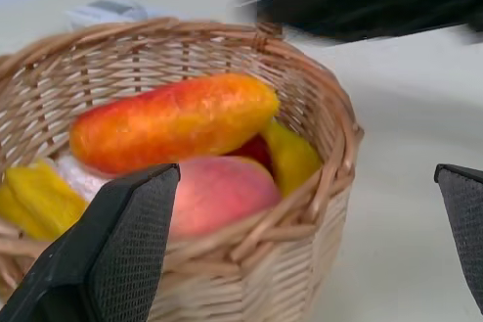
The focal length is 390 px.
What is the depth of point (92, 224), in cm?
6.8
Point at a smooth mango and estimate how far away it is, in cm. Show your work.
Location: (206, 115)
Opposite edges: (71, 144), (278, 102)
Size in the image = sqrt((278 - 71)**2 + (144 - 102)**2) = 211 px
Actual size ~ 11.5 cm
Distance from the camera = focal length * actual size / size in the image = 390 * 11.5 / 211 = 21.3 cm
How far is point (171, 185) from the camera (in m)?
0.10
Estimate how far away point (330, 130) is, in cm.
21.6
